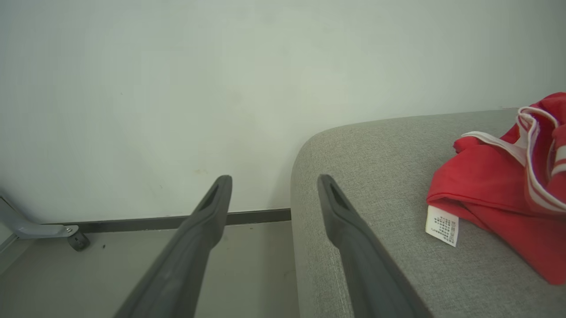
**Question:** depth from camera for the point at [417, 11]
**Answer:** I'd say 0.360 meters.

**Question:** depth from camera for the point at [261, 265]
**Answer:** I'd say 0.573 meters.

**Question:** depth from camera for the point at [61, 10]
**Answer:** I'd say 0.356 meters.

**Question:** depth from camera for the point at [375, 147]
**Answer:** I'd say 0.310 meters.

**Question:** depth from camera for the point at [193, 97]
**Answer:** I'd say 0.453 meters.

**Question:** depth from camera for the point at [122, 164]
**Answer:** I'd say 0.557 meters.

